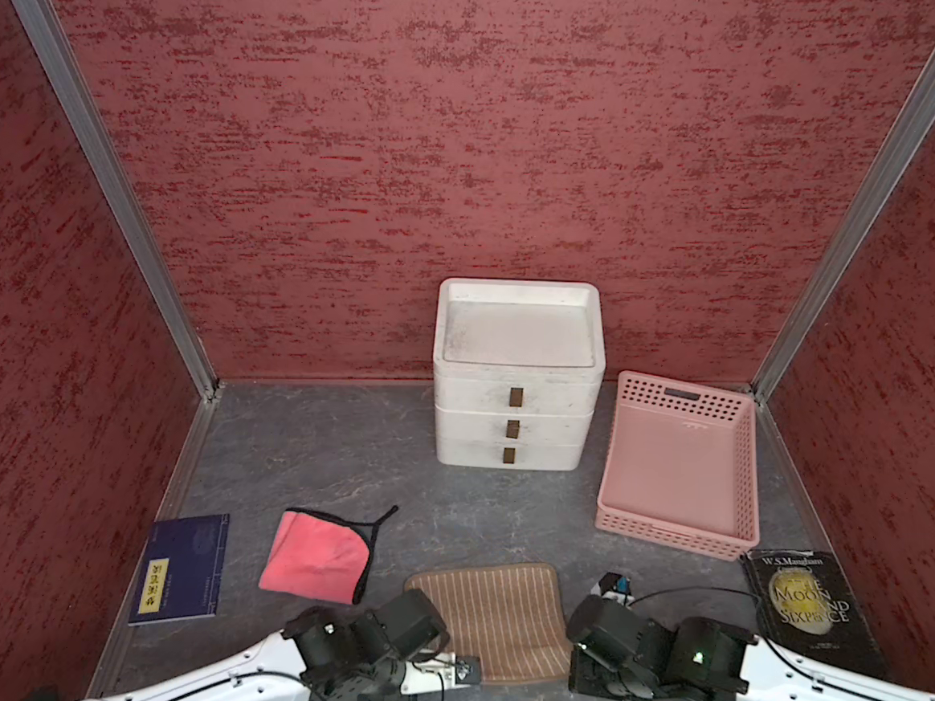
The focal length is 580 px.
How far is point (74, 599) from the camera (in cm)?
84.8
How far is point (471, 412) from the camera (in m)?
0.977
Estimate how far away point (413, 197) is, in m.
0.944
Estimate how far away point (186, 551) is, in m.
0.985
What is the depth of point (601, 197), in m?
0.946
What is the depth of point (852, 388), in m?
0.998
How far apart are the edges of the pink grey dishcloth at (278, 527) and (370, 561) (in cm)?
16.9
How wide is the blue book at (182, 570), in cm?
13.4
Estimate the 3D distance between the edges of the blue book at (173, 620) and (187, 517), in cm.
17.7
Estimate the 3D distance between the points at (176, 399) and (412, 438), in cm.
48.3
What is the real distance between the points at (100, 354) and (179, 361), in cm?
27.5
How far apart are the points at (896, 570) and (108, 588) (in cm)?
123.9
